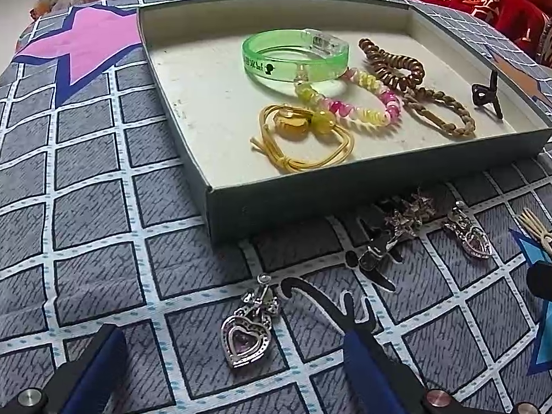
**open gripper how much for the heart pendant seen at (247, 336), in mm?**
Approx. 18 millimeters.

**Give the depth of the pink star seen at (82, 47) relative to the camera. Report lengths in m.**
Approx. 0.251 meters.

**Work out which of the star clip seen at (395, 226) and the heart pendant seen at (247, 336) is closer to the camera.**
The heart pendant.

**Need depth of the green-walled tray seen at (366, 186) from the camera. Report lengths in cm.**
Approx. 14.1 centimeters.

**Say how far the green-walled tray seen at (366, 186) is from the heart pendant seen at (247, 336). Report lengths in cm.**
Approx. 8.2 centimeters.

